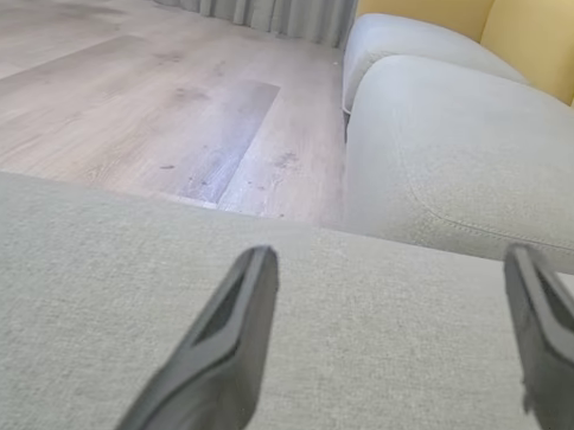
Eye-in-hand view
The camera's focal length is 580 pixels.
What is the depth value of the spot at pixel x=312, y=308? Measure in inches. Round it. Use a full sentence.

The distance between the lens and the spot at pixel x=312, y=308 is 13 inches.

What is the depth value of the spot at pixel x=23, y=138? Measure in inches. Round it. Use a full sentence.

The distance between the lens and the spot at pixel x=23, y=138 is 57 inches.

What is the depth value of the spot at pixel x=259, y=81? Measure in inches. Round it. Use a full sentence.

The distance between the lens and the spot at pixel x=259, y=81 is 94 inches.

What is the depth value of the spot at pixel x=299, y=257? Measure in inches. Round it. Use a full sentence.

The distance between the lens and the spot at pixel x=299, y=257 is 15 inches.

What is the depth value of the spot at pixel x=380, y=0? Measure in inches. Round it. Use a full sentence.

The distance between the lens and the spot at pixel x=380, y=0 is 107 inches.

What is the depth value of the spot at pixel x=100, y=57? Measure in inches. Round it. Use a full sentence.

The distance between the lens and the spot at pixel x=100, y=57 is 88 inches.

